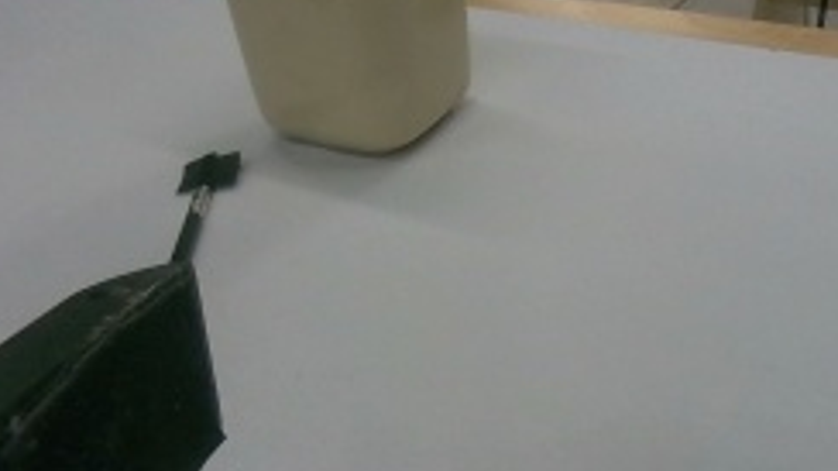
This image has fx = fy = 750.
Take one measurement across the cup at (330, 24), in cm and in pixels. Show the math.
Real size ≈ 9.6 cm
Opposite edges: (235, 24), (465, 24)
Apparent size = 465 - 235 = 230 px
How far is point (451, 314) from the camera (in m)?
0.242
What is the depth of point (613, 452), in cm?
19.6
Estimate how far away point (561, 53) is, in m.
0.411
